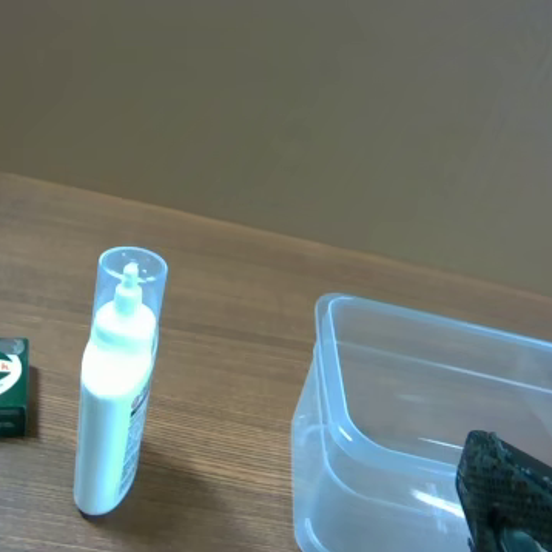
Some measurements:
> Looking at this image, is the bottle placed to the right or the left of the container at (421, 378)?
left
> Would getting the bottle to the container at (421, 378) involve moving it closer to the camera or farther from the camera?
farther
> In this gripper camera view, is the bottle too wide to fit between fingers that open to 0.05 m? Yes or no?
no
